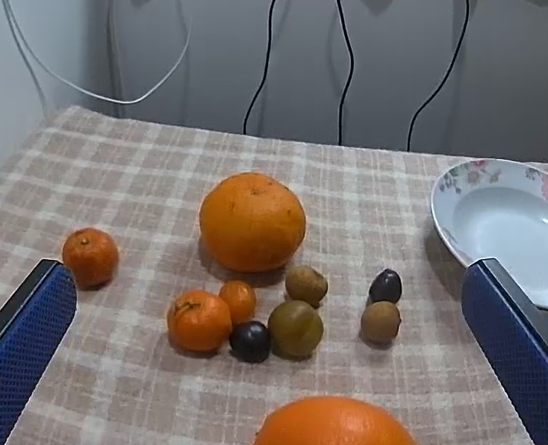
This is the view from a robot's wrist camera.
The greenish-brown round fruit located at (x=296, y=328) and the dark round plum located at (x=250, y=342) are 1.1 in apart.
The distance between the camera and the spot at (x=67, y=441) comes out to 8.3 in.
In camera coordinates, the dark round plum located at (x=250, y=342) has a depth of 10.4 in.
The small tangerine located at (x=89, y=257) has a depth from the camera of 11.2 in.
The image puts the brown fuzzy fruit located at (x=379, y=320) at a depth of 11.0 in.
Looking at the greenish-brown round fruit located at (x=296, y=328) and the spot at (x=455, y=310), the one further back is the spot at (x=455, y=310).
Along the camera's viewing axis, the spot at (x=40, y=146) is 15.7 in out.
